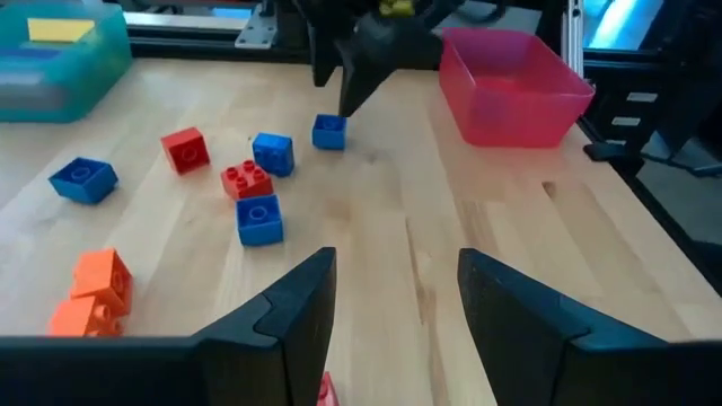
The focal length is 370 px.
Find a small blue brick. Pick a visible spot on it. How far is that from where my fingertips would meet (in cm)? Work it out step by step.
Where the fingertips would meet: at (397, 270), depth: about 11.0 cm
Small blue brick: at (84, 182), depth: about 29.5 cm
Forward = object depth - fingertip depth = 29.5 - 11.0 = 18.5 cm
Right of the fingertips: about -23.9 cm
Down from the fingertips: about -3.9 cm
Straight-line distance = sqrt(forward^2 + right^2 + down^2) = sqrt(18.5^2 + (-23.9)^2 + (-3.9)^2) = 30.5 cm
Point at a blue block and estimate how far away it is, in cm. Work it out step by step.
Pixel: (260, 220)
Edges: (256, 198), (262, 244)
Size in pixels = sqrt((262 - 256)^2 + (244 - 198)^2) = 46 px
Actual size: about 3.7 cm
Distance = focal length * actual size / size in pixels = 370 * 3.7 / 46 = 29.8 cm
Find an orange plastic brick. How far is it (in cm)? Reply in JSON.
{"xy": [104, 280], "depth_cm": 21.7}
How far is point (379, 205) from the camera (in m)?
0.322
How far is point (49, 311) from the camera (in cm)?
23.3
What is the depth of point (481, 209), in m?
0.327
